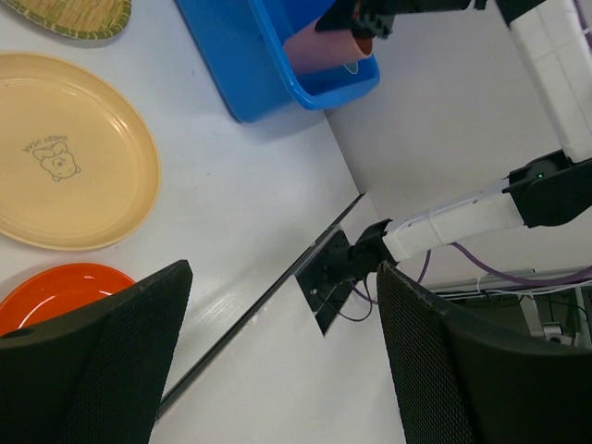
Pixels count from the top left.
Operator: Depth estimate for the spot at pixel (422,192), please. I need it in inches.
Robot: 33.1 in, roughly.
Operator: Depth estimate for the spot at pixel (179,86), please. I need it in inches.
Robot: 20.3 in, roughly.
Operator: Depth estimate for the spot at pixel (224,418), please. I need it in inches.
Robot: 17.2 in, roughly.
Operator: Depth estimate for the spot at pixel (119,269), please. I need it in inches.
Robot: 15.3 in, roughly.
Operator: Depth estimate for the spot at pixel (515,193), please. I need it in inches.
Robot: 17.9 in, roughly.
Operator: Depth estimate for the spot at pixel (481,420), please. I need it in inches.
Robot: 2.6 in, roughly.
